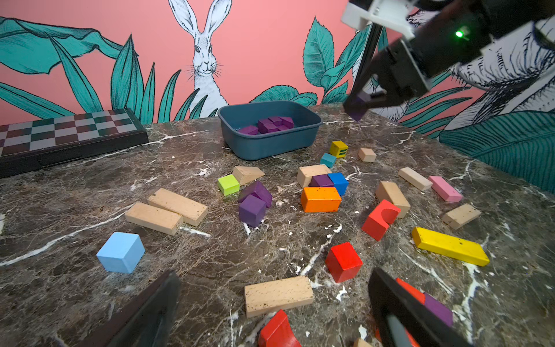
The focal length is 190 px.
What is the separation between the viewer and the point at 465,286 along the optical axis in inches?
10.01

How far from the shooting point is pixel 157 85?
0.509 meters

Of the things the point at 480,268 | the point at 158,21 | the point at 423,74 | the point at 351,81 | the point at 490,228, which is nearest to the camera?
the point at 423,74

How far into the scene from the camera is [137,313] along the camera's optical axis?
0.223ft

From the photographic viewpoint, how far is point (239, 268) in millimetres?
241

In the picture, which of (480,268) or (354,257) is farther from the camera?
(480,268)

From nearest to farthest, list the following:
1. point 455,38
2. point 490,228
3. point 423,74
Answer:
1. point 455,38
2. point 423,74
3. point 490,228

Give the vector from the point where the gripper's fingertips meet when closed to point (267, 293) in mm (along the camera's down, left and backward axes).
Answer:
(76, 5, -115)

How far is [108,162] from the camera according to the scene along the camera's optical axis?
0.370 m

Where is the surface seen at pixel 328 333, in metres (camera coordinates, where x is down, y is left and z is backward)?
(0.159, -0.058, -0.200)

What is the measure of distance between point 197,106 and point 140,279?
1.556ft

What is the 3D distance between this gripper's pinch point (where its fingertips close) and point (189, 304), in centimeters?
16.5

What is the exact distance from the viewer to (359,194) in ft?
1.236

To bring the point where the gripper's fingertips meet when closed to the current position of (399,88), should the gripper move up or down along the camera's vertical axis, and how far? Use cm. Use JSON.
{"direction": "up", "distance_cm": 13.7}

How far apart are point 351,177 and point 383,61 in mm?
241

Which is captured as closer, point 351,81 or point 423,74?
point 423,74

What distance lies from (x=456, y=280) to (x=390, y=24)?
317mm

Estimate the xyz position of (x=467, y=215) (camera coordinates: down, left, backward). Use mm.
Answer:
(79, -344, -343)

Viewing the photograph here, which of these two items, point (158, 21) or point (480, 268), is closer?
point (480, 268)

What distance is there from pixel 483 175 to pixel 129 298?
0.734 m

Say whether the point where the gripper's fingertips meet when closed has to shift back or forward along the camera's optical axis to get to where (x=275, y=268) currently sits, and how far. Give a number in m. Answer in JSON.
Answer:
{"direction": "forward", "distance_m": 0.151}

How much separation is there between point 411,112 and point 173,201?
2.717ft

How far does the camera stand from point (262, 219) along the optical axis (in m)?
0.301

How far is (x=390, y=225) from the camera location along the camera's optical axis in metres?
0.324

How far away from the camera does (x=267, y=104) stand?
560 millimetres

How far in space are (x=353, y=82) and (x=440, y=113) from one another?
1.103 feet

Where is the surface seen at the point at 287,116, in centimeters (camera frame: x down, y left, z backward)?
(-14.4, -4.4, -57.7)
